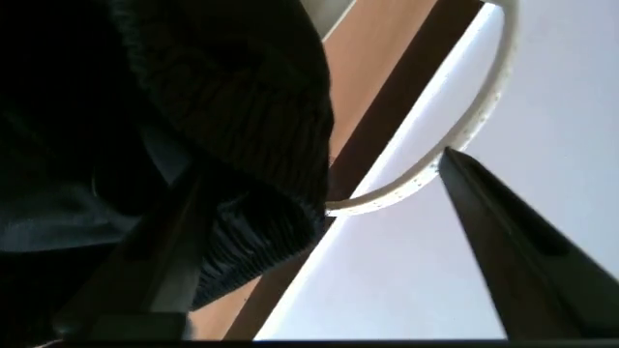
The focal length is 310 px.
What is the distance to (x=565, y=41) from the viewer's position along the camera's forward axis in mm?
446

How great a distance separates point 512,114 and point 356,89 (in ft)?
0.858

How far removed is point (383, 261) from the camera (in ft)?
2.003

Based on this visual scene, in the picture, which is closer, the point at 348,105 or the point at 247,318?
the point at 348,105

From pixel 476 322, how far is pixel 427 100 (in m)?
0.392

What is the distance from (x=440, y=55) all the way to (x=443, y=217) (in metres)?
0.313

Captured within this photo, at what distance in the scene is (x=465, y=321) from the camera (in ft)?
1.532

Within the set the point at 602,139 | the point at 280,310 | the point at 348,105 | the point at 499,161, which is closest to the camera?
the point at 602,139

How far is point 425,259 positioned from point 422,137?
0.228 metres

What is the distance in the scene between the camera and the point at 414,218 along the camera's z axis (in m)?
0.575

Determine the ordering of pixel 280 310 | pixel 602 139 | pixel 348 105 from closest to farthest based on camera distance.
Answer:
pixel 602 139 < pixel 348 105 < pixel 280 310

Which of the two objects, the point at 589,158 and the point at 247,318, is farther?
the point at 247,318

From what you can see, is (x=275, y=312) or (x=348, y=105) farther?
(x=275, y=312)

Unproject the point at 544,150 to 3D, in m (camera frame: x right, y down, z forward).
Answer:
(0.330, -0.032, 0.435)

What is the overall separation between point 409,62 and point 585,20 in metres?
0.268

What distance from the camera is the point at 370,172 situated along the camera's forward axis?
0.682m

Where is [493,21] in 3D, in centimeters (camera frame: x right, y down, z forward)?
(31.7, -25.9, 52.9)

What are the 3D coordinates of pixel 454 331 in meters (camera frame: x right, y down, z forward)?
(0.224, 0.242, 0.477)

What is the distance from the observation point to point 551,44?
0.458 metres

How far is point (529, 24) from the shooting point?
1.600ft

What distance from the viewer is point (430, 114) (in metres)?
0.600

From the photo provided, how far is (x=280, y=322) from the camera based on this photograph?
2.637 ft

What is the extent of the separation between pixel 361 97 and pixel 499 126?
0.246 meters
